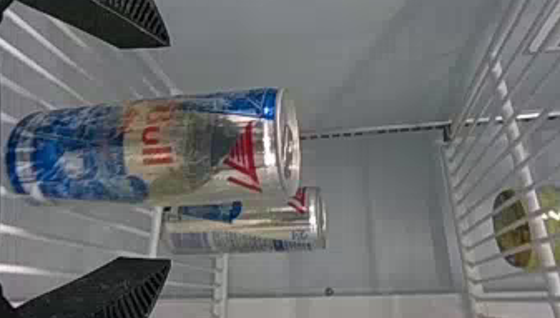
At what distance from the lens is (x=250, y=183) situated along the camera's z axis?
153 millimetres

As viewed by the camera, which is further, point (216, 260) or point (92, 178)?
point (216, 260)

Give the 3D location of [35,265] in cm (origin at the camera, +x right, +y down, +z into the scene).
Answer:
(-34.9, 15.3, 53.8)

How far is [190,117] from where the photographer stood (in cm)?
15.6

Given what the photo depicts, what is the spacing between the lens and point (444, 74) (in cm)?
32.8

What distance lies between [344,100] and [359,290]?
22.1 cm

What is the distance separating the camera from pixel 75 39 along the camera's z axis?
0.784 feet

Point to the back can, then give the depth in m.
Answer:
[251,227], 0.286 m

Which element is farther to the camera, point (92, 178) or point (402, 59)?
point (402, 59)

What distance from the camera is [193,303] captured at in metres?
0.431

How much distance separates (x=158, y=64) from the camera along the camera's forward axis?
32.0cm

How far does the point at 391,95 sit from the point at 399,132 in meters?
0.107

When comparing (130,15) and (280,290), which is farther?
(280,290)

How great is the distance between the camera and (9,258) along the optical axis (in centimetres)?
55.2

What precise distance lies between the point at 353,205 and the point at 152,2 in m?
0.355

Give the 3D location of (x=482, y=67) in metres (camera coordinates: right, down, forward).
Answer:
(0.176, -0.079, 0.300)

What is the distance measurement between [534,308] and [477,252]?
75mm

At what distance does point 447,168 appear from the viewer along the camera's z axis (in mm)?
412
